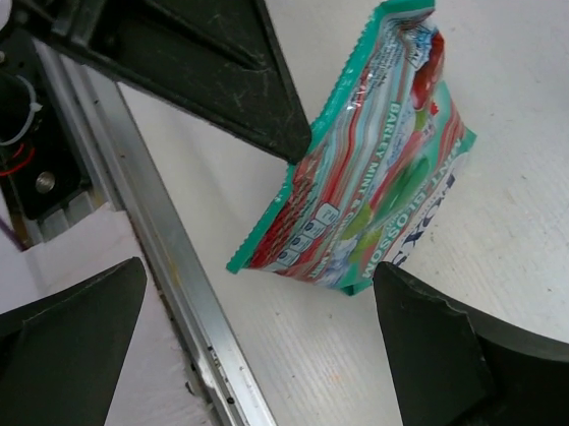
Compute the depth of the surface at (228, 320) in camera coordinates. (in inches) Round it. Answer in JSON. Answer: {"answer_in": 12}
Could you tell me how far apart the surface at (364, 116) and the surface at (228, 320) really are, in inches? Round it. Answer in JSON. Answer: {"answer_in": 8}
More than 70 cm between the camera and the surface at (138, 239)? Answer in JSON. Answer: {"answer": false}
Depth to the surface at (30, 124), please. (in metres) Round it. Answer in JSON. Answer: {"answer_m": 0.36}
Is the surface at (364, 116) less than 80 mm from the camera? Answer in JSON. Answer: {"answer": false}
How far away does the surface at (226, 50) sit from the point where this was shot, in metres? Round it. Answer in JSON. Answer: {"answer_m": 0.13}
